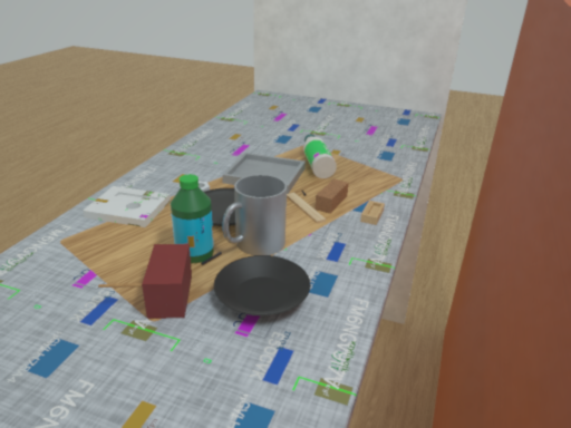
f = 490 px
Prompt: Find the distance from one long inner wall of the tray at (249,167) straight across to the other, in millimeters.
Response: 117 millimetres

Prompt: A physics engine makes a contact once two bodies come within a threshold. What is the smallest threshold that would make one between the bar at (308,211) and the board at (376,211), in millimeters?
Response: 68 millimetres

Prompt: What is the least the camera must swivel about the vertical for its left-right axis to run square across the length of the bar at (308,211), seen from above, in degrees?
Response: 30 degrees

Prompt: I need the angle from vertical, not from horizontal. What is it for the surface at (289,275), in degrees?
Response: 55 degrees

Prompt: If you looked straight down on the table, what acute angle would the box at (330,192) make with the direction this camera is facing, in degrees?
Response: 28 degrees

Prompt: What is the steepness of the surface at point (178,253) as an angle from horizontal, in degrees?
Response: 0 degrees

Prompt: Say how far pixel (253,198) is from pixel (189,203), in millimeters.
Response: 102 millimetres

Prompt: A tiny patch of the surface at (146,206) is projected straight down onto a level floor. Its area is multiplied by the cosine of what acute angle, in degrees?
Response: 3 degrees

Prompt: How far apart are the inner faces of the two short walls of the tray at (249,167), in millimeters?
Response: 136 millimetres

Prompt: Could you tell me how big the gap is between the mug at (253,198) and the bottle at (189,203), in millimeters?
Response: 20 millimetres

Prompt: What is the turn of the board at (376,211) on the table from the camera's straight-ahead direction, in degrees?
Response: 22 degrees

